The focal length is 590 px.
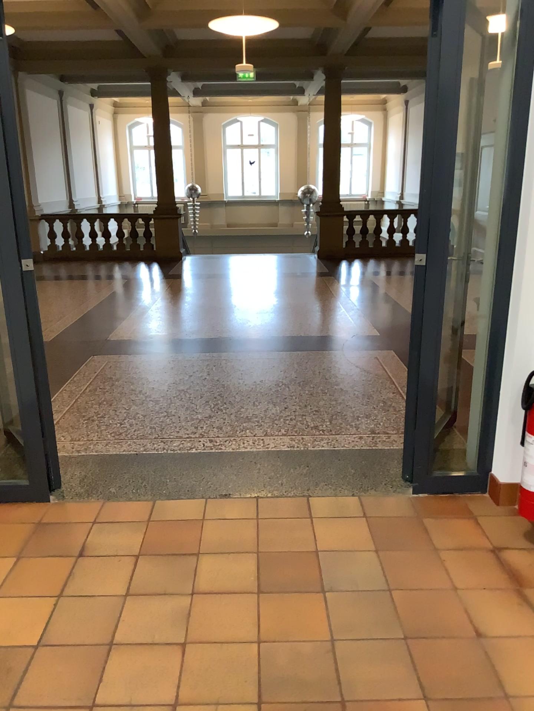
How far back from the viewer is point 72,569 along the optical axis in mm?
2396

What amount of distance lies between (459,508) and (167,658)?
1.55m

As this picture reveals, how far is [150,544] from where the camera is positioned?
101 inches

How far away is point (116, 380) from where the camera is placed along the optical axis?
15.2 ft

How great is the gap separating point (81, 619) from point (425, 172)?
2271 millimetres

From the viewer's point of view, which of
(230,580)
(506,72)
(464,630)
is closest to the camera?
(464,630)

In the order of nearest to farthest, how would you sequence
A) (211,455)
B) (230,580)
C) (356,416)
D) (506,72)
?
1. (230,580)
2. (506,72)
3. (211,455)
4. (356,416)

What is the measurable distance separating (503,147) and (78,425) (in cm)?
295

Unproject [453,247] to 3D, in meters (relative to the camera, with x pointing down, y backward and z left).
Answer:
(-0.46, -2.69, -0.85)

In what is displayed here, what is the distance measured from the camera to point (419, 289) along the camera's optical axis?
2.76 meters

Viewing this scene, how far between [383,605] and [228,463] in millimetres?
1324

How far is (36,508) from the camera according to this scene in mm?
2848

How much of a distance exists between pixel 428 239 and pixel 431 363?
0.58 m

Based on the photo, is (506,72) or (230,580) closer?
(230,580)

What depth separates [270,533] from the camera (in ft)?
8.68

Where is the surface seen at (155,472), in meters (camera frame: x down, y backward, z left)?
(0.68, -3.20, 0.60)

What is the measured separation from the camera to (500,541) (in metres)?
2.57

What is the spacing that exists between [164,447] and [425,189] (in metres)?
2.05

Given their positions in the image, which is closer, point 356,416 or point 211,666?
point 211,666

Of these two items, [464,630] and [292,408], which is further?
[292,408]

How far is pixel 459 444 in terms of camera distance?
3.24 metres

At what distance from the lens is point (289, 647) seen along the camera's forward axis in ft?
6.57

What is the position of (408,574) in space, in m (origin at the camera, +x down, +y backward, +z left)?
(0.91, -2.36, -0.57)
